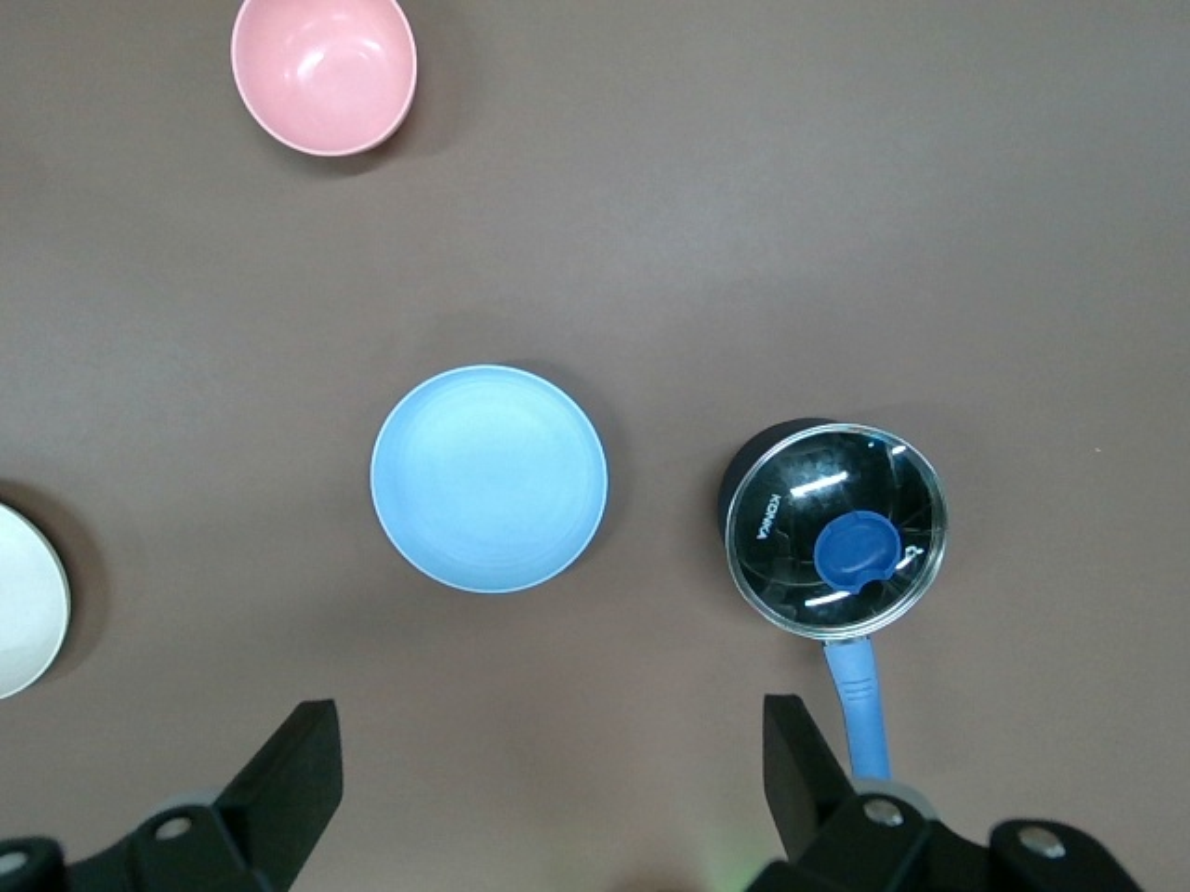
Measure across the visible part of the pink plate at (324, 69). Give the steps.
True size ≈ 13.5 cm
Opposite edges: (235, 78), (415, 78)
Size in pixels = 415 − 235 = 180 px
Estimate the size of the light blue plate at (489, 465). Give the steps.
True size ≈ 20.0 cm
Opposite edges: (372, 480), (607, 480)
Size in pixels = 607 − 372 = 235 px
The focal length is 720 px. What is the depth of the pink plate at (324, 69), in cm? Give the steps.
Distance from the camera = focal length × true size ÷ size in pixels = 720 × 13.5 ÷ 180 = 54.0 cm
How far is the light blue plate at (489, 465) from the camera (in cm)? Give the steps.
Distance from the camera = focal length × true size ÷ size in pixels = 720 × 20.0 ÷ 235 = 61.3 cm
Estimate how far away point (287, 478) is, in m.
0.633
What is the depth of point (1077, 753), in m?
0.664
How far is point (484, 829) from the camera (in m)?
0.675
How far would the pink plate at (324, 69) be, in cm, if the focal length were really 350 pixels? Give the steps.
Distance from the camera = focal length × true size ÷ size in pixels = 350 × 13.5 ÷ 180 = 26.2 cm
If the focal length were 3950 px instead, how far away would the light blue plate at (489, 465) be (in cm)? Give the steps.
Distance from the camera = focal length × true size ÷ size in pixels = 3950 × 20.0 ÷ 235 = 336.2 cm
